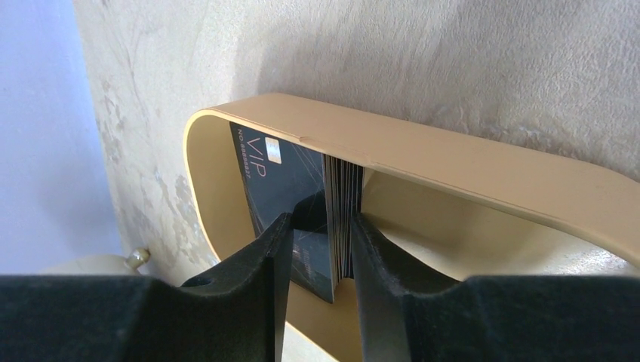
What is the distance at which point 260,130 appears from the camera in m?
0.113

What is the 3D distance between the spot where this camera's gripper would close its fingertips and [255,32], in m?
0.095

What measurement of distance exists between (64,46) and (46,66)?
0.098 feet

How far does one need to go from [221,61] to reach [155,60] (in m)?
0.083

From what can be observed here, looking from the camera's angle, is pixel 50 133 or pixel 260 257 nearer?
pixel 260 257

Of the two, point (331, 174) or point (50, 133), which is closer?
point (331, 174)

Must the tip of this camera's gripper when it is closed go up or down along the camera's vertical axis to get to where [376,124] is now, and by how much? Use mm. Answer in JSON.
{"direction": "up", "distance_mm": 36}

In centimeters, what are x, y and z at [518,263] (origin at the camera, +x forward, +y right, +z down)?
(11.3, 6.6, 2.7)

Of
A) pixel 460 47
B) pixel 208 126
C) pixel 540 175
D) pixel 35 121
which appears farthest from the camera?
pixel 35 121

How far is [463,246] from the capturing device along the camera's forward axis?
125mm

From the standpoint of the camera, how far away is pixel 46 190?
1.468ft

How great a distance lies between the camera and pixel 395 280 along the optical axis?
0.075 meters

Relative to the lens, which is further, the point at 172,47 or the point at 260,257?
the point at 172,47

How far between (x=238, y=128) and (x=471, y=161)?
3.68 inches

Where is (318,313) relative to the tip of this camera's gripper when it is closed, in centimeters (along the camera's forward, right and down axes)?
(0.8, -0.2, 4.6)

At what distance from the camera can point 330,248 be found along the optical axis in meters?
0.140

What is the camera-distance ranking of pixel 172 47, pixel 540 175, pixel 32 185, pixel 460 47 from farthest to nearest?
pixel 32 185, pixel 172 47, pixel 460 47, pixel 540 175

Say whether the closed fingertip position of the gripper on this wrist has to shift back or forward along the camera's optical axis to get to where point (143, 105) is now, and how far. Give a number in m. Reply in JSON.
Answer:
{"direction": "forward", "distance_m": 0.127}

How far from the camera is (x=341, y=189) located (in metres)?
0.130

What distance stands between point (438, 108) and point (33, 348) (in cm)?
11.3

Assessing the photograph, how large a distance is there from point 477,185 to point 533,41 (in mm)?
46

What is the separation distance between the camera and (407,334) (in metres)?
0.053

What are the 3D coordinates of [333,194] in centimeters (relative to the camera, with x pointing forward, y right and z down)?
(12.8, 0.3, 0.3)

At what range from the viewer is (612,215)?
0.214ft

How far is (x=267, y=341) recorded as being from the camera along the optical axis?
0.077m

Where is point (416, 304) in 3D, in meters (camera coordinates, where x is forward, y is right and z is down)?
(0.044, 0.012, 0.016)

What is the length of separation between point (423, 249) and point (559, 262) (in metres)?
0.048
